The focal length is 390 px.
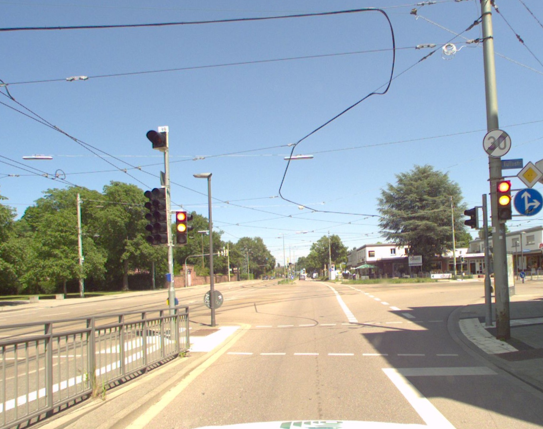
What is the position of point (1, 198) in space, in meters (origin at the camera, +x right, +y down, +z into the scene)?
(-19.96, -0.93, 31.46)

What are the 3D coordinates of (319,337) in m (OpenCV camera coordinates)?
(1.22, 3.00, 9.24)

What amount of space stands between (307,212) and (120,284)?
137 ft

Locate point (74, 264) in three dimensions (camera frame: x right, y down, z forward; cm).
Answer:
(-1873, 490, 3880)

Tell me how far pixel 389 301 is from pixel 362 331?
10438 mm

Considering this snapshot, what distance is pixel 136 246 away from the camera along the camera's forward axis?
5119 centimetres

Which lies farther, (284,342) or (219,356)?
(284,342)

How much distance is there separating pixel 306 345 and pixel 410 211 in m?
58.4

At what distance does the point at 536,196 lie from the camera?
7743 mm

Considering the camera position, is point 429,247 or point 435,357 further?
point 429,247

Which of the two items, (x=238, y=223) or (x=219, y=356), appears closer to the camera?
(x=219, y=356)

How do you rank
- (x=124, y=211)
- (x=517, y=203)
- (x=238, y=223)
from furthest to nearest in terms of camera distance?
(x=124, y=211)
(x=238, y=223)
(x=517, y=203)

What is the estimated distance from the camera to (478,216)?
33.1 feet

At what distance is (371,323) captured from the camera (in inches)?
432

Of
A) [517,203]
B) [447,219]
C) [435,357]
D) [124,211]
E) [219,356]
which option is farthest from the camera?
[447,219]

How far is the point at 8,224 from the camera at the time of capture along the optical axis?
3042cm

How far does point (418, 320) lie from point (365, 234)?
27.8 m

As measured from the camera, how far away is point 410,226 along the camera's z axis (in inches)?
2318

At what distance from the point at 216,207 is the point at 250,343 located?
31.2 meters

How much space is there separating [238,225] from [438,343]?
71.3 feet

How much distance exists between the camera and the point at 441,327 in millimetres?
9671

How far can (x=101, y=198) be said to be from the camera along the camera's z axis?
5085cm

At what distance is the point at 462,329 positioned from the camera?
30.0 feet
